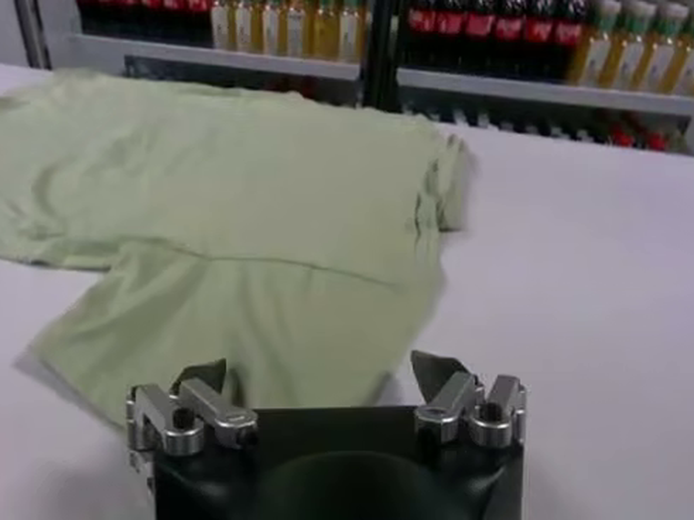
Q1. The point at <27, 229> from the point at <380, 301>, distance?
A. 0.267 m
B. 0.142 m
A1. A

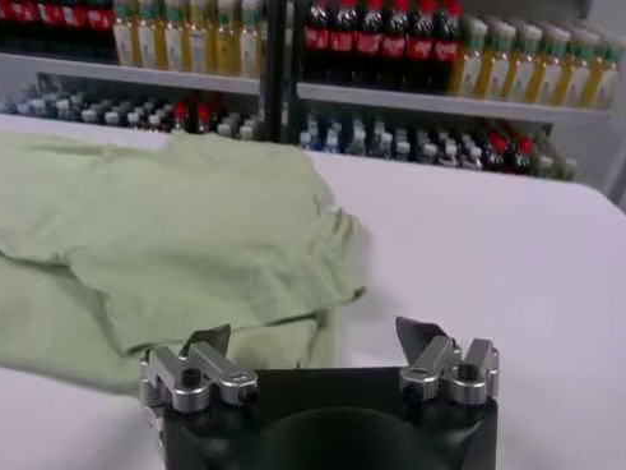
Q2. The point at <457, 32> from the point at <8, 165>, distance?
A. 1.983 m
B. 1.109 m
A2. B

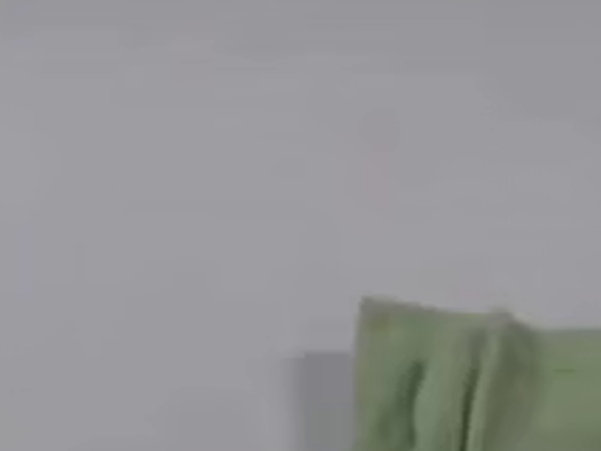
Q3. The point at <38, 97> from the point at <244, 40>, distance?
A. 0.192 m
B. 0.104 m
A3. B

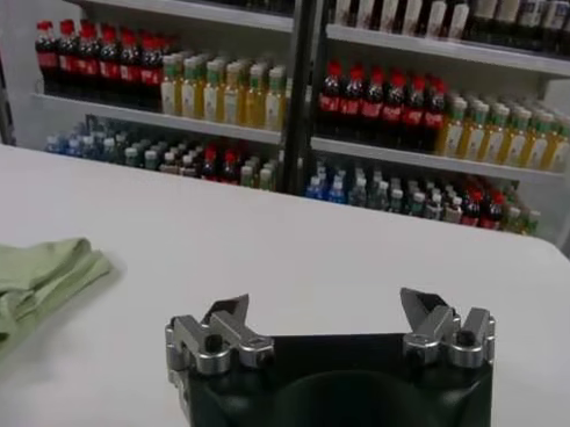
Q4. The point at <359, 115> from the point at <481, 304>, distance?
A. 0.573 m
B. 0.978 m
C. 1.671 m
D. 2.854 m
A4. B

